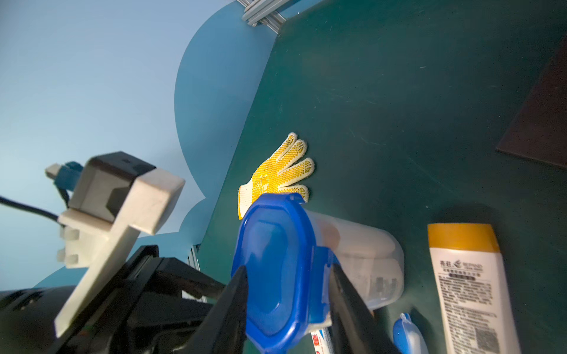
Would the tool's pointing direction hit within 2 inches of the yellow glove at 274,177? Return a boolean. false
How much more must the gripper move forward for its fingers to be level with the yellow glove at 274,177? around 11.0 inches
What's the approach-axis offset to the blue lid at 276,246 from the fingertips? around 1.0 inches
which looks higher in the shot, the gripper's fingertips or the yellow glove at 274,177 the yellow glove at 274,177
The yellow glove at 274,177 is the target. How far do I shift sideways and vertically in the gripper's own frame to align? 0.8 inches to the left, then 4.2 inches down
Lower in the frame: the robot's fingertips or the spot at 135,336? the spot at 135,336
